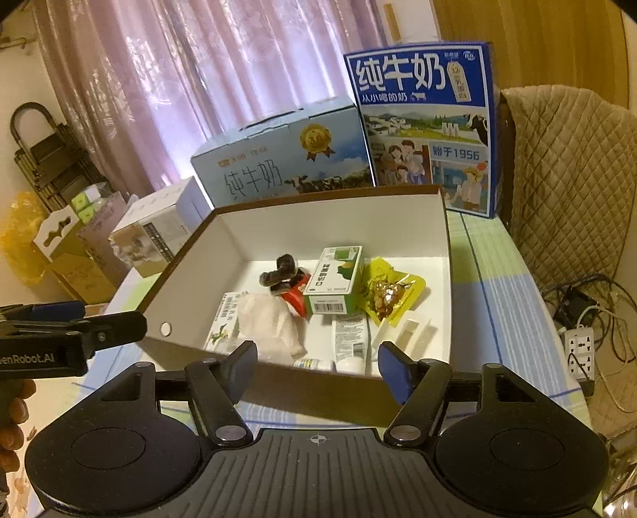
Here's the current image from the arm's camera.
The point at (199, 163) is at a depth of 43.0 cm.
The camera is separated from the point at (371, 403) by 21.5 cm.
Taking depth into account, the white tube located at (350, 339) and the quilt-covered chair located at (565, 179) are 52.4 cm apart.
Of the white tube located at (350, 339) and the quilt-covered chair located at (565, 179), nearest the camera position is the white tube.
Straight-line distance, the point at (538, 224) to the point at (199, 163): 64.3 cm.
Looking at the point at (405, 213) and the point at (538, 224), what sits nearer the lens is the point at (405, 213).
